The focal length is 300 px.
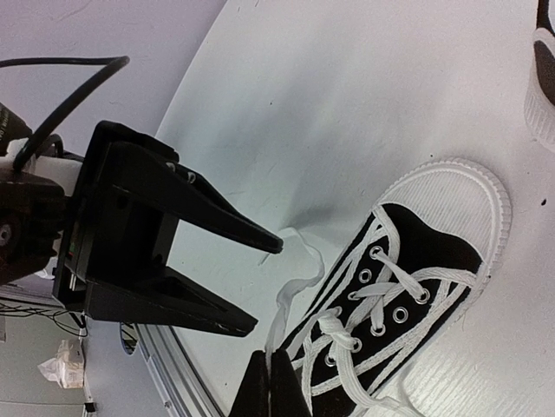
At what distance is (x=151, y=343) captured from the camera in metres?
0.41

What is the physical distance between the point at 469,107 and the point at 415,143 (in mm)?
53

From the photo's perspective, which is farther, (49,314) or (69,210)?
(49,314)

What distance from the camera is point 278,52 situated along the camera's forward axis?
360 mm

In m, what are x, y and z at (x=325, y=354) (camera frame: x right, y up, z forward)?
(0.030, -0.080, 0.150)

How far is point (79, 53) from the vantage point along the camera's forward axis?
1.493 feet

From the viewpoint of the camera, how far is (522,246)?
140 mm

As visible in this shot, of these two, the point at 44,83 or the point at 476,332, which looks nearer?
the point at 476,332

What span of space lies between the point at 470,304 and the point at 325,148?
7.14 inches

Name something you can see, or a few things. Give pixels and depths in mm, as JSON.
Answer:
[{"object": "knotted crossing", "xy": [334, 330], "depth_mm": 142}]

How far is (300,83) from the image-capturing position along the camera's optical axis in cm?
31.5

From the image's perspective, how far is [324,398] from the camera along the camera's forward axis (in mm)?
64

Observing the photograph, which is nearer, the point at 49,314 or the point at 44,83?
the point at 44,83

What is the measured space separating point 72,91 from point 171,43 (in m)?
0.23

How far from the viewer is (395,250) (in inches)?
6.39

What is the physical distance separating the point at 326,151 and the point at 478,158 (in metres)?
0.14

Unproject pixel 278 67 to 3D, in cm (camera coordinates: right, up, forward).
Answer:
(1.0, 18.0, 35.1)

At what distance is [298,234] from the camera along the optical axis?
10.52 inches
